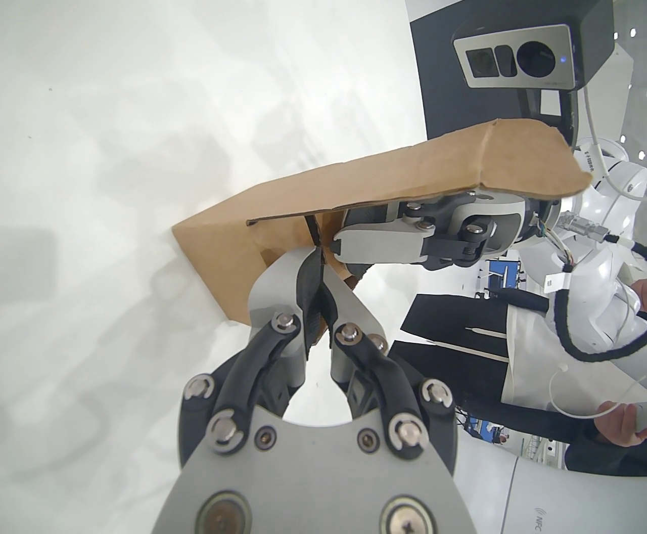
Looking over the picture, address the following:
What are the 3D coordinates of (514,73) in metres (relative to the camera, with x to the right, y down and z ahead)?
(0.100, -0.100, 0.111)

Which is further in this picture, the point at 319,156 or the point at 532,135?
the point at 319,156

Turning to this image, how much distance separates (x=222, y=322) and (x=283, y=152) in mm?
152

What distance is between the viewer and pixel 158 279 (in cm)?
14.4

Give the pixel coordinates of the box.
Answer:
(405, 172)

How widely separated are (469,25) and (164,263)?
21.5 centimetres

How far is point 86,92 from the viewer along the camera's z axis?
110 millimetres

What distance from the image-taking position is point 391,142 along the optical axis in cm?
37.3

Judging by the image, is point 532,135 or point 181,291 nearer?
point 532,135

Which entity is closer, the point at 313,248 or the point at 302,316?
the point at 302,316

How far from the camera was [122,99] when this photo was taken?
12.2 centimetres

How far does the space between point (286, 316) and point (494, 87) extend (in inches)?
6.54

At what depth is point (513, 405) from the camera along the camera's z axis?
0.620 metres

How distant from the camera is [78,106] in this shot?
108 millimetres

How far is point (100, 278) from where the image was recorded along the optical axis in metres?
0.122

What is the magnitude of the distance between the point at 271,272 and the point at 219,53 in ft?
0.563

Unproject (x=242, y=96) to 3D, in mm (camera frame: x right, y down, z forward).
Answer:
(-55, -131, 177)

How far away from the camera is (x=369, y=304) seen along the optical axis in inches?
14.22
